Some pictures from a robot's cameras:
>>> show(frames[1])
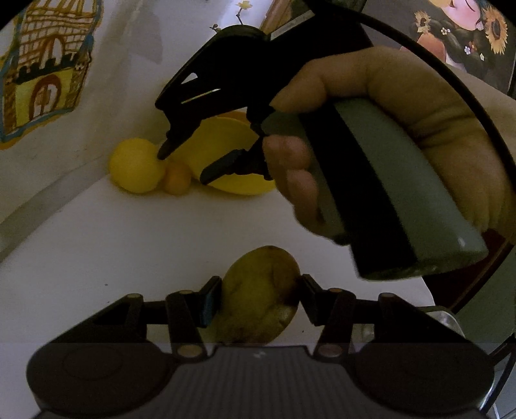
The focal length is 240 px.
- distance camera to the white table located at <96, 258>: 141 mm
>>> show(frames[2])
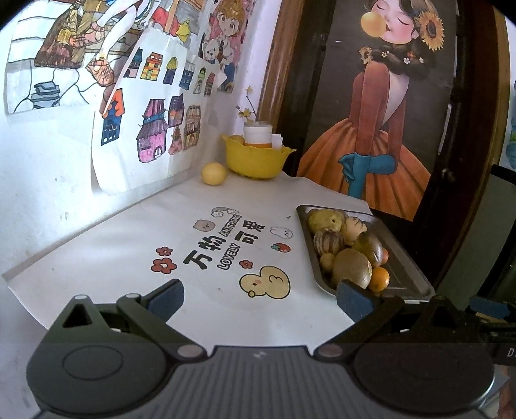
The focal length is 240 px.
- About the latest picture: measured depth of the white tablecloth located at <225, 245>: 343 mm
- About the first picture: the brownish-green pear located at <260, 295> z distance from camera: 119 mm
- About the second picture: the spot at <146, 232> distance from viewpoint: 319 mm
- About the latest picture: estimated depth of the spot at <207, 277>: 271 mm
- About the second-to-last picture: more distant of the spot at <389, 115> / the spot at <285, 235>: the spot at <285, 235>
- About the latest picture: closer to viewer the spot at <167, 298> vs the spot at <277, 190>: the spot at <167, 298>
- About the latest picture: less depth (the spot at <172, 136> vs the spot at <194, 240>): the spot at <194, 240>
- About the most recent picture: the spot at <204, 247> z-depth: 326 mm
